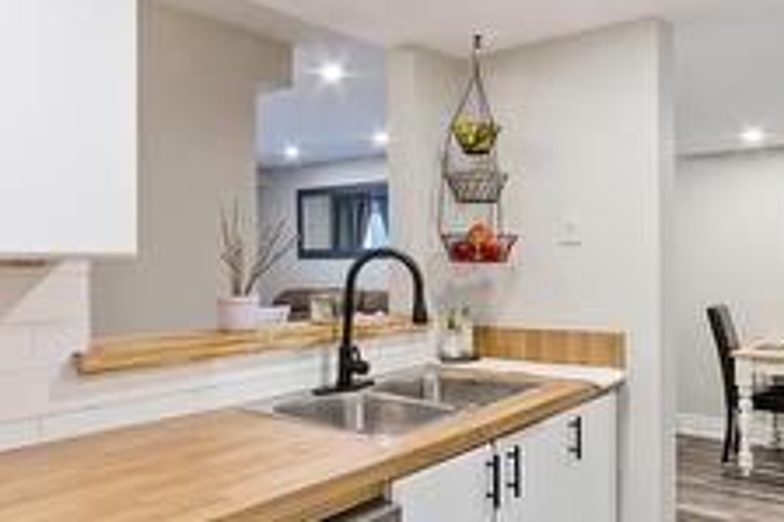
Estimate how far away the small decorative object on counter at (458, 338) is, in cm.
284.2
